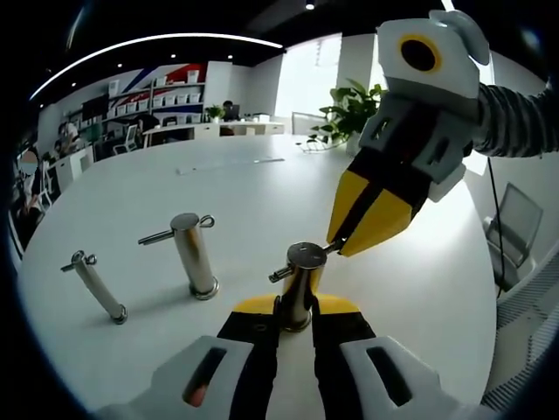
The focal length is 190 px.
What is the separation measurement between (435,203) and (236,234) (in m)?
0.490

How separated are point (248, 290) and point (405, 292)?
14.6 cm

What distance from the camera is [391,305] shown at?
0.427 feet

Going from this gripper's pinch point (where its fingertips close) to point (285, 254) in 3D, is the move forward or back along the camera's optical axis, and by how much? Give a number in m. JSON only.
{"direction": "forward", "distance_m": 0.064}

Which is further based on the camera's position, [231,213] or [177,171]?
[177,171]

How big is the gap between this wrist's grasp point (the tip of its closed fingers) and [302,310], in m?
0.012

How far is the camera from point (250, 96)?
461.4cm

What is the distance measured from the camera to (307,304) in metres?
0.102

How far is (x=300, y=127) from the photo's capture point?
157.2cm

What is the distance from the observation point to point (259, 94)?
4271 mm

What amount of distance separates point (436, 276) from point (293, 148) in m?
0.676

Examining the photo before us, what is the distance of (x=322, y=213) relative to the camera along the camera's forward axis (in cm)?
26.1

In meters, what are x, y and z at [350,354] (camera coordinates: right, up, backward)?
(0.021, -0.049, -0.048)

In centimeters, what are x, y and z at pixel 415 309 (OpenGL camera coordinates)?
(11.3, -8.6, -12.4)

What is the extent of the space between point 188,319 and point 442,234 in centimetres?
37.3

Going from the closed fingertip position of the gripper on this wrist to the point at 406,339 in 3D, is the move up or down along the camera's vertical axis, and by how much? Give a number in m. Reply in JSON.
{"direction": "down", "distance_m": 0.039}

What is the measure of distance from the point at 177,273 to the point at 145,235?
0.271 ft

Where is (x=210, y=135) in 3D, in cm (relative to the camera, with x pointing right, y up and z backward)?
(-120.9, 118.7, -241.1)

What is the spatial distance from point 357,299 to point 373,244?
0.069 metres

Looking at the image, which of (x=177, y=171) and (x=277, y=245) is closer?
(x=277, y=245)

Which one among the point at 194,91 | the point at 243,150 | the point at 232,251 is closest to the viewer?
the point at 232,251

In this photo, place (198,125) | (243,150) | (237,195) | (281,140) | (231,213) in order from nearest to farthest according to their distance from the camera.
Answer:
(231,213), (237,195), (243,150), (281,140), (198,125)

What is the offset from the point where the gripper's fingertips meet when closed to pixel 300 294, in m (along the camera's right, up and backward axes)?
(0.001, 0.015, 0.021)

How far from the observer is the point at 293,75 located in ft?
10.609

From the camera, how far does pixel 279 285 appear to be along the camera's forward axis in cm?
14.5

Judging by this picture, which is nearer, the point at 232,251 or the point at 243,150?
the point at 232,251

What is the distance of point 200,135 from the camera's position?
2312 millimetres
